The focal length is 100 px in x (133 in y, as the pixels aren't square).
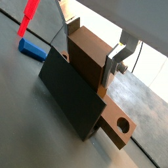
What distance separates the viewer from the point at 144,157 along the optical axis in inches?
10.59

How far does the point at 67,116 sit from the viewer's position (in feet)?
0.50

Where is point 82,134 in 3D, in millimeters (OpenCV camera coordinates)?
(0, 51, 139)

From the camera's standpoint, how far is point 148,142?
305mm

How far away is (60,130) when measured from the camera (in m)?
0.12

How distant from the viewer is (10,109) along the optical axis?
0.312 feet

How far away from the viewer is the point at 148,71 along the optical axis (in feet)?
1.86

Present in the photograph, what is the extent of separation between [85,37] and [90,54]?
28 mm

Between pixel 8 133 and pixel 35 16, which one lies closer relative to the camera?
pixel 8 133

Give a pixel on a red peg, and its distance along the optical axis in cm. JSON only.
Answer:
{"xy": [27, 14], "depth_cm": 27.0}

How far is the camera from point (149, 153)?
291mm

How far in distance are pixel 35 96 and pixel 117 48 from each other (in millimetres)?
110

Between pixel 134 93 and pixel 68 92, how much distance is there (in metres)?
0.33

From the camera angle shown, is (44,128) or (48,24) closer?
(44,128)

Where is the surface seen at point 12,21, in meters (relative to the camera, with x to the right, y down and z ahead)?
(-0.236, -0.161, 0.344)

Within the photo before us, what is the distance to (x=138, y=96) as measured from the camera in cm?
38.8

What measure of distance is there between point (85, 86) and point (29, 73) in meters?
0.10

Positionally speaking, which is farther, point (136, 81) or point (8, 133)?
point (136, 81)
